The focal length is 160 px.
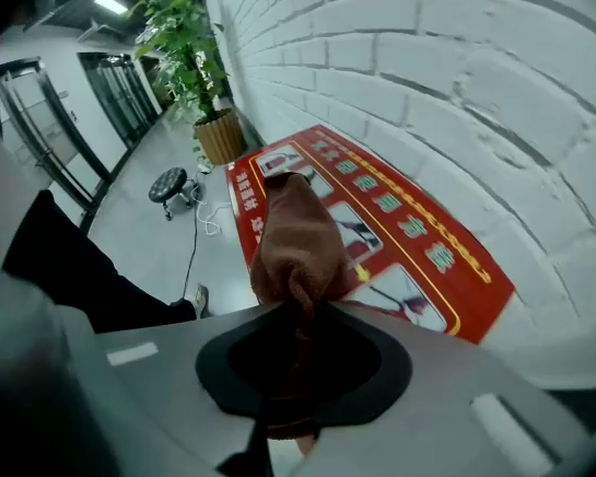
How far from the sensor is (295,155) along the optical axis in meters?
0.212

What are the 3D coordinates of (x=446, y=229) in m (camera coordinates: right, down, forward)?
(0.129, -0.006, 0.112)

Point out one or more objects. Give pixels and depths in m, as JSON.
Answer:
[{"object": "red box", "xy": [399, 235], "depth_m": 0.122}, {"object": "cloth", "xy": [295, 233], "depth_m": 0.118}]

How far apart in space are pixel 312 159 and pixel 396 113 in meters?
0.132

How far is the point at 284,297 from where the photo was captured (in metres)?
0.108

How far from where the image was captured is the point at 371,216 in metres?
0.137

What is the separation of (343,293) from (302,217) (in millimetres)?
65

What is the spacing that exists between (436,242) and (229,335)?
156mm

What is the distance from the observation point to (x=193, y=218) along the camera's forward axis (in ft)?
3.283

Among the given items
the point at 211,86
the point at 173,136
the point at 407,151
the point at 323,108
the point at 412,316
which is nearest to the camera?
the point at 412,316

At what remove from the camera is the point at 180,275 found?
810 mm

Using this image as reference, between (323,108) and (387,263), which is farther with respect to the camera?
(323,108)

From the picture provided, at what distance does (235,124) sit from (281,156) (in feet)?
4.252

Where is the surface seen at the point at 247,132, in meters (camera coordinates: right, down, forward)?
(-0.531, -1.065, 1.467)

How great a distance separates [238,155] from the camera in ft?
4.203

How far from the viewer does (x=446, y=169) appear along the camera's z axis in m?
0.138

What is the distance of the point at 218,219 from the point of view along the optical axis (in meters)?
0.958

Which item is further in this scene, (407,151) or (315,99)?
(315,99)
